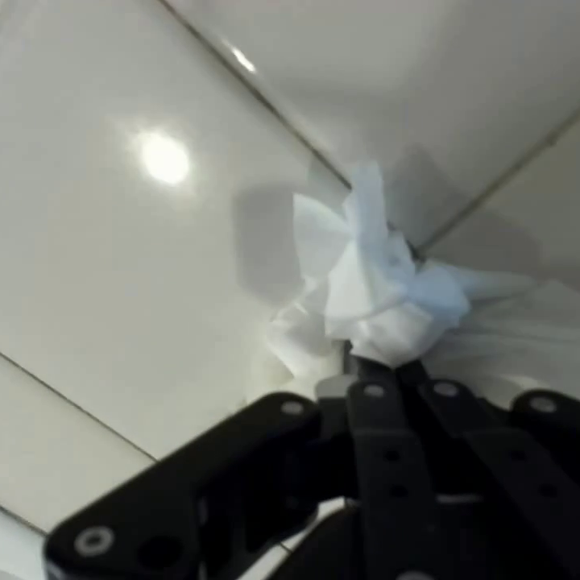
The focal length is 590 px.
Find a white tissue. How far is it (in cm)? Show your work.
Position in the image: (383, 303)
Edge pixels: (334, 211), (424, 352)
Size in the image = √((424 - 334)² + (352 - 211)²) = 167 px
Physical size ≈ 4.3 cm
Distance = focal length × physical size / size in the image = 590 × 4.3 / 167 = 15.2 cm
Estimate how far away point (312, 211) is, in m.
0.155
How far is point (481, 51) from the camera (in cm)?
14.0
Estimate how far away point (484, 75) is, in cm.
14.2
